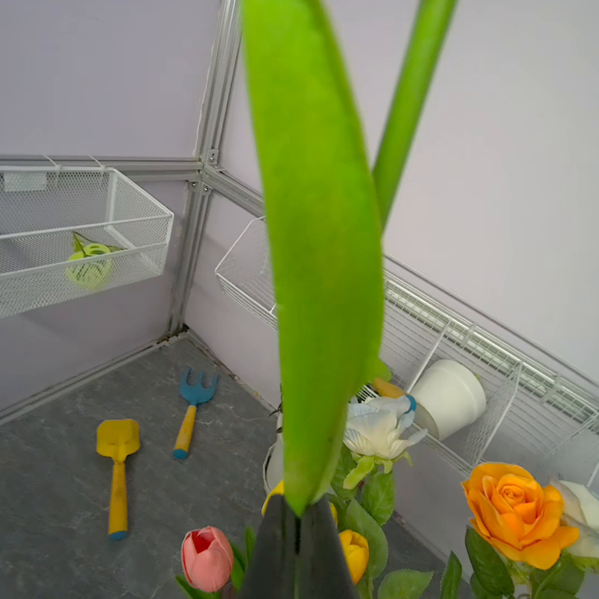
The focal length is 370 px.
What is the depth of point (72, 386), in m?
0.727
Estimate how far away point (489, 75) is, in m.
0.471
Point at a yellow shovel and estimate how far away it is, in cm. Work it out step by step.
Pixel: (118, 432)
Edge pixels: (118, 420), (118, 539)
Apparent span = 539 − 420 = 119 px
True span ≈ 19.2 cm
Distance = focal length × true span ÷ apparent span = 370 × 19.2 ÷ 119 = 59.7 cm
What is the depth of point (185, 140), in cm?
69.7
